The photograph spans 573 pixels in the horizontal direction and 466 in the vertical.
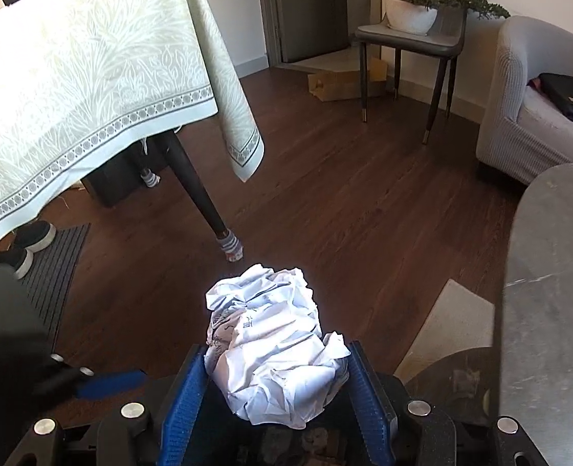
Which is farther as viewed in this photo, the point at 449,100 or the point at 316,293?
the point at 449,100

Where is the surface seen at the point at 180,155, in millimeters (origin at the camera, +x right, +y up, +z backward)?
(-209, 158, -593)

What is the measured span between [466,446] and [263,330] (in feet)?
0.245

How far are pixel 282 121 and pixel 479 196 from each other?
89.9 cm

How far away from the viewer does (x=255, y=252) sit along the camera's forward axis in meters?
0.838

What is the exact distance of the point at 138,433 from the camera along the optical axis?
0.061 metres

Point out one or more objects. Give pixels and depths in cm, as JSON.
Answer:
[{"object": "crumpled paper ball", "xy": [273, 357], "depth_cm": 9.6}]

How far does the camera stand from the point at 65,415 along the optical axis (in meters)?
0.520

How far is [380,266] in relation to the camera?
0.772 m

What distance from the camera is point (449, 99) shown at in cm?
131.7

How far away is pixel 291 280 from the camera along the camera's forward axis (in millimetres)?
116

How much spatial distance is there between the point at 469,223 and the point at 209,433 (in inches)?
35.30

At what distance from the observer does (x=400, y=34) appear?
100.3 centimetres

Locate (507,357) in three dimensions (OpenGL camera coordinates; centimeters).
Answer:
(9.0, -4.7, -9.6)

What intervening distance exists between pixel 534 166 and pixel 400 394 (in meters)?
1.056

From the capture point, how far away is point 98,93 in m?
0.344

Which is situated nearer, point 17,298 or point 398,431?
point 398,431
